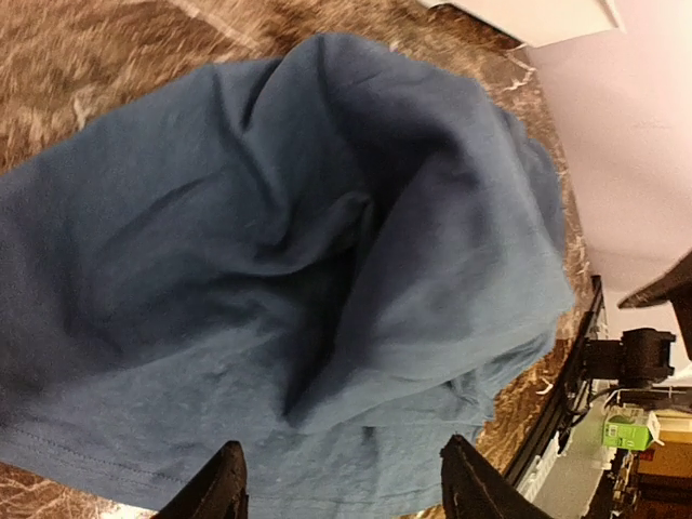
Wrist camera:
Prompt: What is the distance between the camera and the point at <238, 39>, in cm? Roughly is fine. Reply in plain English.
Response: The distance from the camera to the point at <238, 39> is 18 cm.

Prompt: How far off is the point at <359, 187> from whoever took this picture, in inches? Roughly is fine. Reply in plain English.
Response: The distance between the lens and the point at <359, 187> is 7 in.

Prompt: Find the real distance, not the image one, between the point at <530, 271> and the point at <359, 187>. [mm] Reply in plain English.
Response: The point at <530, 271> and the point at <359, 187> are 94 mm apart.

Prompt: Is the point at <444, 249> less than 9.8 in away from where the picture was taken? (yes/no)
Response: Yes

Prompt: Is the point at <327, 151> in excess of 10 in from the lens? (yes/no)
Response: No

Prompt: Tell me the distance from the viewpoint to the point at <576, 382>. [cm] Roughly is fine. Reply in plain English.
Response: The z-distance from the camera to the point at <576, 382> is 45 cm.

